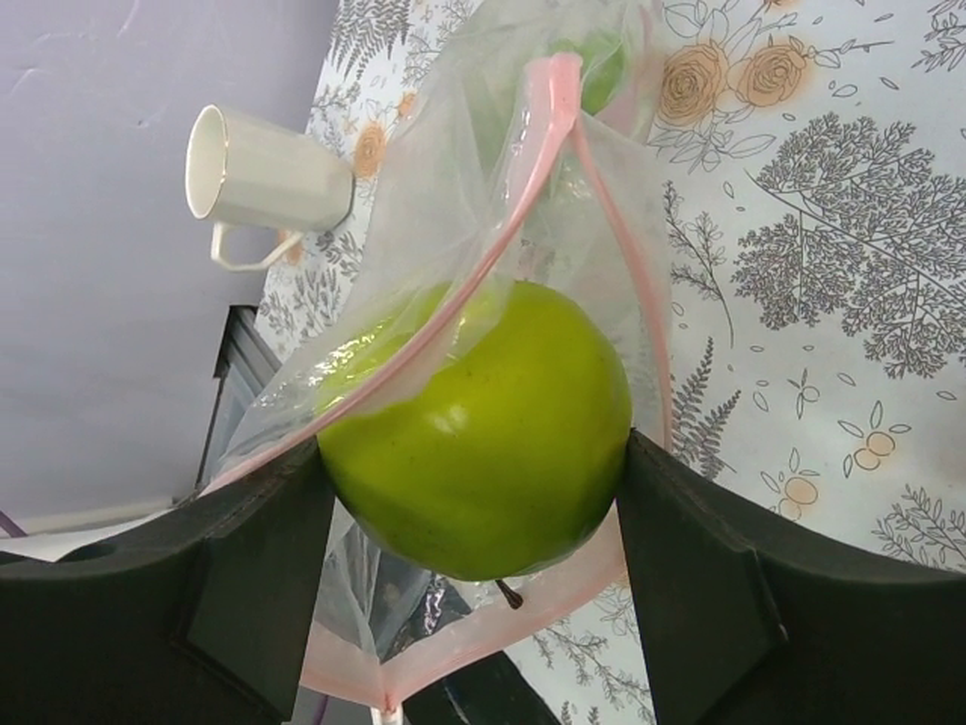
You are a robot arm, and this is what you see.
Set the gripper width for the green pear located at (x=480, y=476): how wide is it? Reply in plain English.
The estimated width of the green pear located at (x=480, y=476) is 2.7in.

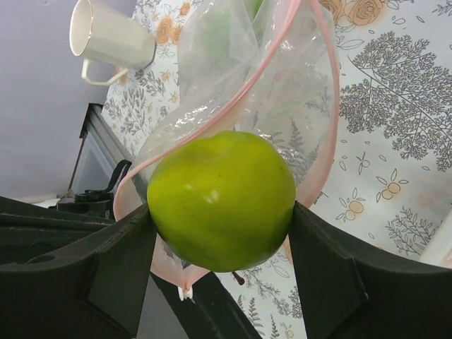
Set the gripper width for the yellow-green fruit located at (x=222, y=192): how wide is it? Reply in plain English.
The estimated width of the yellow-green fruit located at (x=222, y=192) is 2.6in.

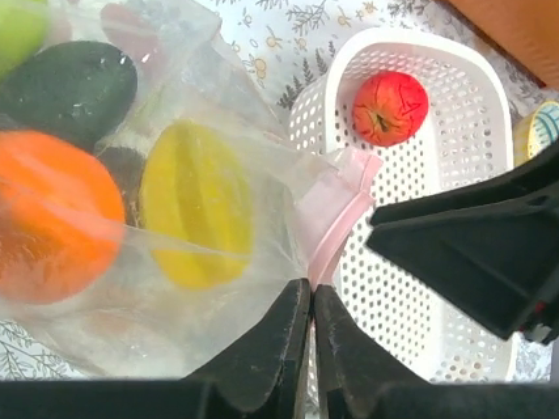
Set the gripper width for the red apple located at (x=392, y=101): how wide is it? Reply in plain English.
The estimated width of the red apple located at (x=392, y=101) is 2.5in.

